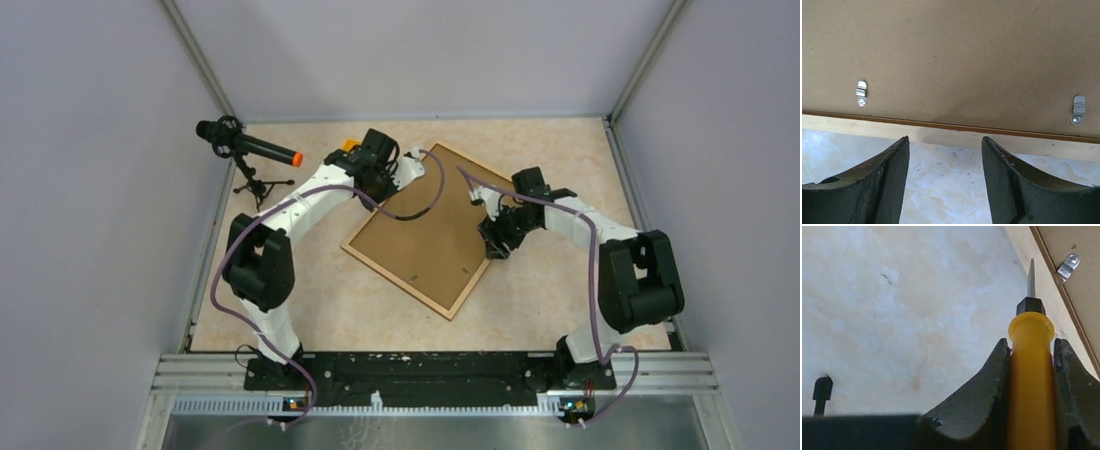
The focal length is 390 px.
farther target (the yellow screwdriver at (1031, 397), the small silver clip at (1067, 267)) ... The small silver clip.
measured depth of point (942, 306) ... 29.6 centimeters.
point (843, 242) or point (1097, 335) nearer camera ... Point (1097, 335).
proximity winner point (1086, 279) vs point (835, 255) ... Point (1086, 279).
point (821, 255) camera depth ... 32.6 centimeters.
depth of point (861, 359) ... 37.1 centimeters.
